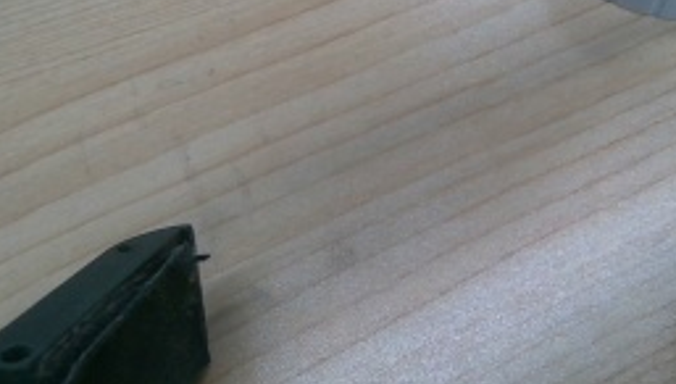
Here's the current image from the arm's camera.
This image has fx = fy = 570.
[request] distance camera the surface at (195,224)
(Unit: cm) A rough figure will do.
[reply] Close to 11 centimeters.
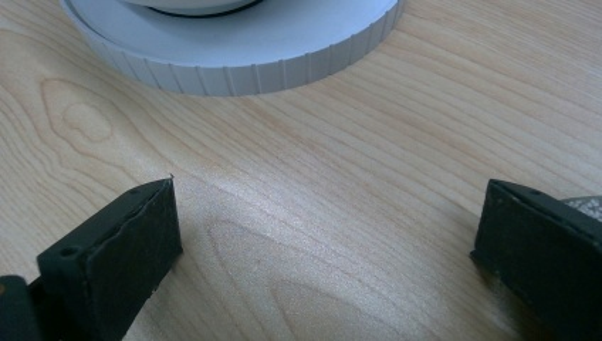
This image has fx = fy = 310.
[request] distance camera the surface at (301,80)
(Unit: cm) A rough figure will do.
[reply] Close to 12 centimeters.
